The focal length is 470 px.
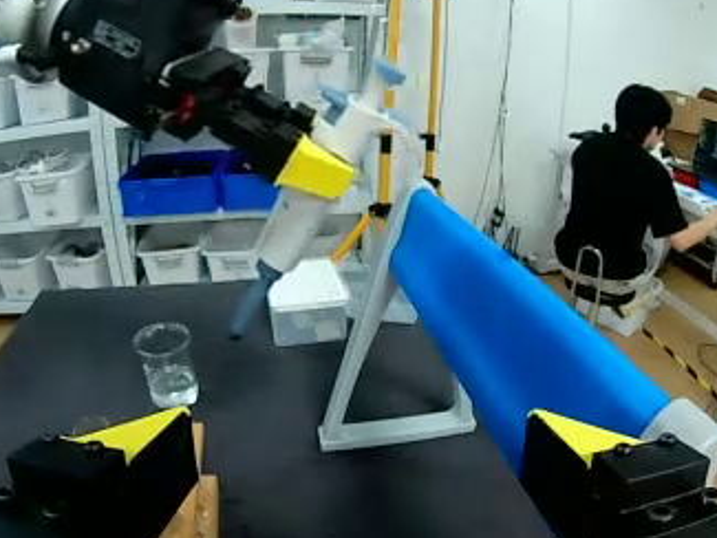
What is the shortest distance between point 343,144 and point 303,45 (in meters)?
1.599

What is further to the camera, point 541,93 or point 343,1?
point 541,93

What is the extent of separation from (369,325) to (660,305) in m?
2.532

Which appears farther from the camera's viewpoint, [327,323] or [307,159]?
[327,323]

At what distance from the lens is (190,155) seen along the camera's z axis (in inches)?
85.72

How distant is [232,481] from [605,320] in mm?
2008

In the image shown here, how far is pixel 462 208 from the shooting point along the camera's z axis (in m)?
2.632

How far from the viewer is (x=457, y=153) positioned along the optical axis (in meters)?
2.492

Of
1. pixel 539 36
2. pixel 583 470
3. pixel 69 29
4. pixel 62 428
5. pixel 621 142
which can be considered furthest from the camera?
pixel 539 36

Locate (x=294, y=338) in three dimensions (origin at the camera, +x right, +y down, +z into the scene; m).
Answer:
(-0.086, 0.093, 0.618)

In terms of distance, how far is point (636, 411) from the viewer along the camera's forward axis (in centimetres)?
12.6

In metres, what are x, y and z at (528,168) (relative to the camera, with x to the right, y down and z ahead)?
(1.021, -0.599, 2.624)

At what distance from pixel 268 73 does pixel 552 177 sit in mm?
1844

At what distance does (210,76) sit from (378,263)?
0.206 meters

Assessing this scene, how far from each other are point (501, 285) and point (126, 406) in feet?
1.501

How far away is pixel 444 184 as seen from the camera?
254.6cm

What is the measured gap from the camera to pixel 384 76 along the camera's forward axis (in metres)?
0.236

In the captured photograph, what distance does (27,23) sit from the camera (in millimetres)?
177

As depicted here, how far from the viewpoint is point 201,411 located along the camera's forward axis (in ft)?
1.608

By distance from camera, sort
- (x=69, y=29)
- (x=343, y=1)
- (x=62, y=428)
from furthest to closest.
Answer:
(x=343, y=1) → (x=62, y=428) → (x=69, y=29)

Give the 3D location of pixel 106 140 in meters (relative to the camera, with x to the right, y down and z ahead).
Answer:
(-1.022, -0.515, 1.641)

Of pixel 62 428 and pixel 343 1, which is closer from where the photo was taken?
pixel 62 428

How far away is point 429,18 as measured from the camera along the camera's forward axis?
2.141 m
